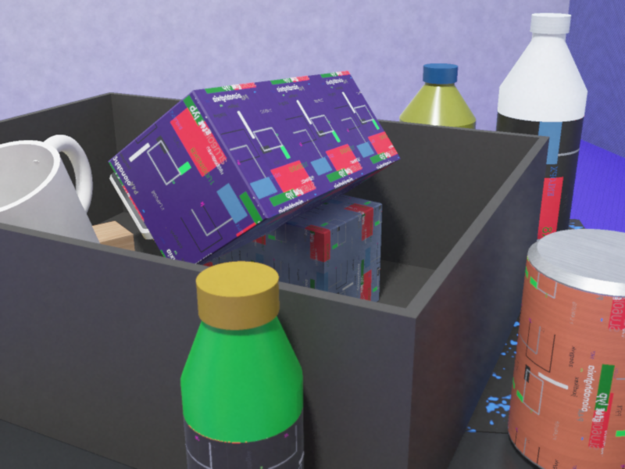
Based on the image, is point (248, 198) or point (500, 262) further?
point (500, 262)

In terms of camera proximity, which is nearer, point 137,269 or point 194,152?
point 137,269

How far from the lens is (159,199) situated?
382 millimetres

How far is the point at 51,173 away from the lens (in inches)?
15.21

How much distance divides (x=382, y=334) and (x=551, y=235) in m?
0.138

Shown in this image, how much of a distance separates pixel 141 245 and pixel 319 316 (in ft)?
1.260

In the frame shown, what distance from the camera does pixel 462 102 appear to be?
62.6 cm

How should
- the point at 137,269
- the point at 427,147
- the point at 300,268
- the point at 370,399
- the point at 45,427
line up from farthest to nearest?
the point at 427,147 → the point at 300,268 → the point at 45,427 → the point at 137,269 → the point at 370,399

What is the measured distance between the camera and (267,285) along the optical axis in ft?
0.850

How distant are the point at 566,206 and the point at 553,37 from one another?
14.1 cm

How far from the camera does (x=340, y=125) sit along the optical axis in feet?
1.526

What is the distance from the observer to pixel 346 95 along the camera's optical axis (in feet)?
1.622

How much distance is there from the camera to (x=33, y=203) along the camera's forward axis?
37.5 cm

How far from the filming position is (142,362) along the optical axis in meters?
0.341

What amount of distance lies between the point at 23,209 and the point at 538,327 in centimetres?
26.4

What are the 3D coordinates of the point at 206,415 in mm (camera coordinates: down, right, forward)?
(66, -38, 263)

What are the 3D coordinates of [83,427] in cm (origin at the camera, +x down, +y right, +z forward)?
(10.1, -12.0, 37.8)
